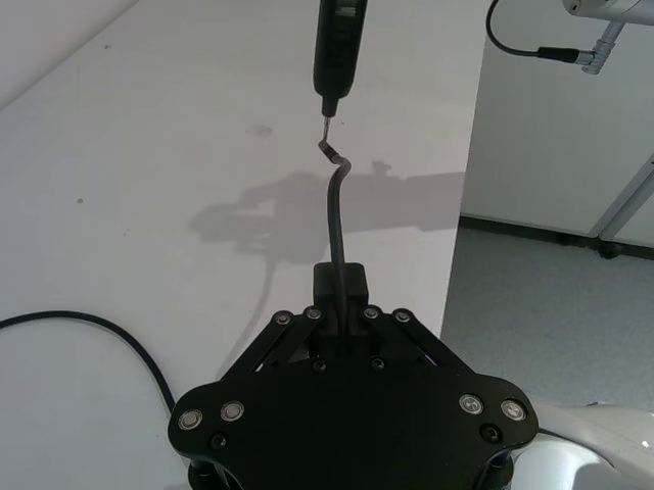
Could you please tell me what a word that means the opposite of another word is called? It is called an antonym.
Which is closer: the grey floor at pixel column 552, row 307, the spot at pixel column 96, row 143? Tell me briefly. The spot at pixel column 96, row 143 is nearer.
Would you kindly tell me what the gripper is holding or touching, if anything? The gripper appears to be holding a thin, dark, bent rod-like or cable-like item between its fingers.
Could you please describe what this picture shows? The picture looks down past a black mechanical gripper at a pale surface with shadows on it, with a dark slender object extending ahead, a black cable on the left, and a grey floor and white equipment on the right.
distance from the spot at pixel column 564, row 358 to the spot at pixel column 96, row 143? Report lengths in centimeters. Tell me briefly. Close to 117.4 cm.
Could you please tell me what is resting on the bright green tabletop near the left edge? The surface is actually white rather than green, and a black cable lies on it near the left edge.
